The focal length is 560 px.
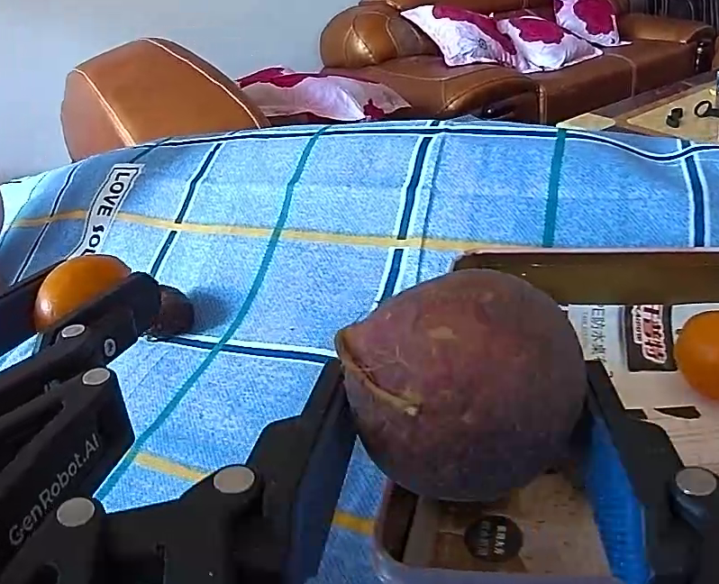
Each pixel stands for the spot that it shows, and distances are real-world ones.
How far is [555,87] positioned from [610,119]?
683 mm

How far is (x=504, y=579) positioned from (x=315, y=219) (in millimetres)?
244

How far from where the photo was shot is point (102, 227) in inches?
14.96

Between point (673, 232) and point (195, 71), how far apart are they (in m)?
1.11

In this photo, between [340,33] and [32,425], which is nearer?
[32,425]

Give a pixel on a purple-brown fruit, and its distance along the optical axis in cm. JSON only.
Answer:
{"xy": [465, 385], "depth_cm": 9.0}

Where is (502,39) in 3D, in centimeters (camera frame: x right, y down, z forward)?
(58.5, -107.2, 212.0)

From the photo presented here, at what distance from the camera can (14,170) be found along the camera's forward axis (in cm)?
192.9

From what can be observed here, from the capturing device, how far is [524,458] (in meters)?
0.09

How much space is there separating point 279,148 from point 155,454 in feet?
0.71

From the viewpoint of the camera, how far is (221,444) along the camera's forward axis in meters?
0.23

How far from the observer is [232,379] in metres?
0.26

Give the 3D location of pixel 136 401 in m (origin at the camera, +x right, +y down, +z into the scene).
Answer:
(-0.113, 0.056, 0.260)

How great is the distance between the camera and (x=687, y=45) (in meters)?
2.46

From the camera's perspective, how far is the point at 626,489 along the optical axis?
0.07 meters

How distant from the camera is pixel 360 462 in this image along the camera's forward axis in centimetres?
20.9

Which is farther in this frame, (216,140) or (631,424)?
(216,140)

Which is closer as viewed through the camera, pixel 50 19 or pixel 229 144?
pixel 229 144
